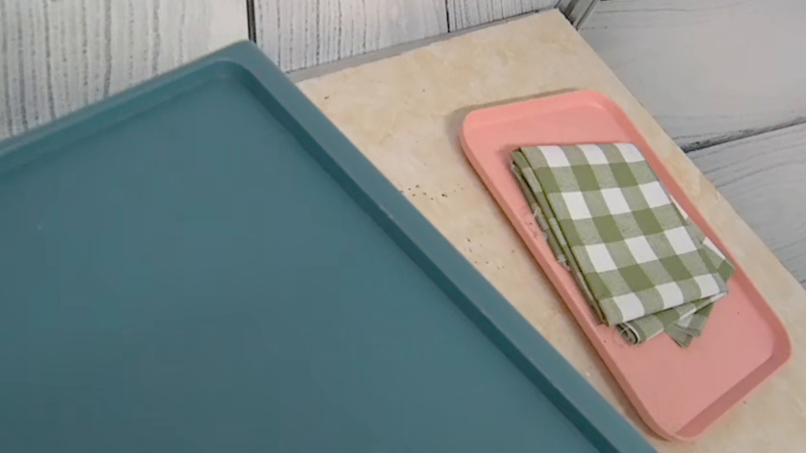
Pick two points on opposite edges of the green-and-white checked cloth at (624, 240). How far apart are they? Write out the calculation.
Real size: about 19.3 cm
Edge pixels: (548, 145), (699, 333)
Apparent size = sqrt((699 - 548)^2 + (333 - 145)^2) = 241 px
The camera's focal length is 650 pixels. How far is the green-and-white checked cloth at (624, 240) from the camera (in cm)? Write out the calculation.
Distance from the camera = focal length * real size / apparent size = 650 * 19.3 / 241 = 52.1 cm
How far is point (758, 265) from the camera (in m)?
0.64
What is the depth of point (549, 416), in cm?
16.0
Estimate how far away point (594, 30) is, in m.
0.76
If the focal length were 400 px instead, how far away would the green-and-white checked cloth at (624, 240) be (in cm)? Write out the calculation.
Distance from the camera = focal length * real size / apparent size = 400 * 19.3 / 241 = 32.0 cm
